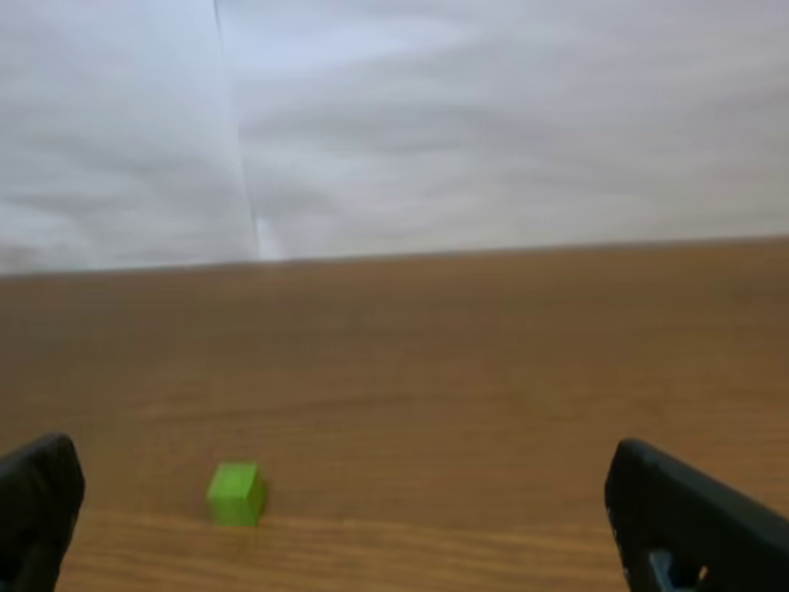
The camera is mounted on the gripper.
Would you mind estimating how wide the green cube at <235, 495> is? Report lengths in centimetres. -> 3.5 centimetres
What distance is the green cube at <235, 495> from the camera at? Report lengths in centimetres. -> 33.1 centimetres
